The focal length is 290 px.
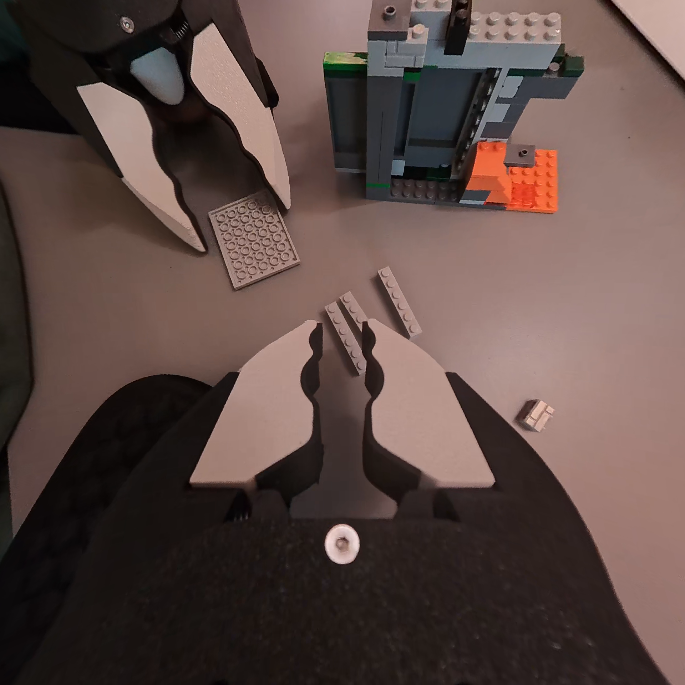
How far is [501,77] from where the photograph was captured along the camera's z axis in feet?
0.448

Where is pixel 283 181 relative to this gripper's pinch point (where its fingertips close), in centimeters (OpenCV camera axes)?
(-4.0, -9.8, 4.6)

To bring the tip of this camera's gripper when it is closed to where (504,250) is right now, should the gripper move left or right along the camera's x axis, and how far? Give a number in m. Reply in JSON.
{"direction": "right", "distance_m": 0.108}

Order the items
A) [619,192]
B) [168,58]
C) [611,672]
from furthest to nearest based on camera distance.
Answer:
[619,192]
[168,58]
[611,672]

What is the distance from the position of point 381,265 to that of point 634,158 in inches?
7.56

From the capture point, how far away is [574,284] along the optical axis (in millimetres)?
184

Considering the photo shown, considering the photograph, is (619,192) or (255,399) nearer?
(255,399)

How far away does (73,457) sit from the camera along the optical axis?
0.163m

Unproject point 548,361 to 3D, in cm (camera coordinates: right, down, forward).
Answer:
(12.6, 1.2, 17.6)

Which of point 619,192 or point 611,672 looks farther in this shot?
point 619,192

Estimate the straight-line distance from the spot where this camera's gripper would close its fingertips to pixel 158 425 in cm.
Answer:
12.1

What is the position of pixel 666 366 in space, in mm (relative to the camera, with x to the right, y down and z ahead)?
(192, 14, 170)

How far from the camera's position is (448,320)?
0.185 meters

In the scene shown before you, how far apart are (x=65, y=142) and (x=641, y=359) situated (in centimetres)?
44.8

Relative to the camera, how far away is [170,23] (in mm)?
148

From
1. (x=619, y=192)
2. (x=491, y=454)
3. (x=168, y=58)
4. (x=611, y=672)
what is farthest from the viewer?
(x=619, y=192)

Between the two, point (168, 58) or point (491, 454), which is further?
point (168, 58)

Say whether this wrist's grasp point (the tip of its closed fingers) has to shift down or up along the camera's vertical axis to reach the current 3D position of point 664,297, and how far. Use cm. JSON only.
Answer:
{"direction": "up", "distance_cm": 2.0}

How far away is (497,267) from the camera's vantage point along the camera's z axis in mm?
190

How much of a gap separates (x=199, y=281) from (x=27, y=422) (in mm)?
144

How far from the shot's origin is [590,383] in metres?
0.171

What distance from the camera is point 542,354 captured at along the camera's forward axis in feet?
0.579

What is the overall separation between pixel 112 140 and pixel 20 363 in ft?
0.514

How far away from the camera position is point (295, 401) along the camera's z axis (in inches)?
3.28

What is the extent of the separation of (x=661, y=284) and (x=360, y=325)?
7.52 inches

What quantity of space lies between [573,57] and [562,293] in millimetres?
117

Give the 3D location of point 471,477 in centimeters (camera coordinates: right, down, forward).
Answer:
(2.9, 3.0, 6.4)
